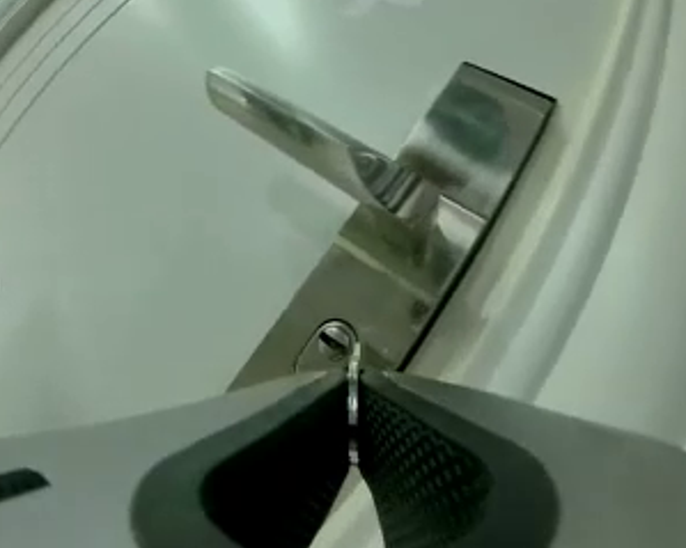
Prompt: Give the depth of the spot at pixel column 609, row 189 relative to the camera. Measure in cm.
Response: 14.5 centimeters

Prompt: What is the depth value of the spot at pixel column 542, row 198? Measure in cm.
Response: 17.6 centimeters

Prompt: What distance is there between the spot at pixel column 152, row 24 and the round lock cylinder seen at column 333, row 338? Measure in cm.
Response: 39.0 centimeters

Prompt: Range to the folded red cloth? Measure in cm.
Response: No folded red cloth in this image

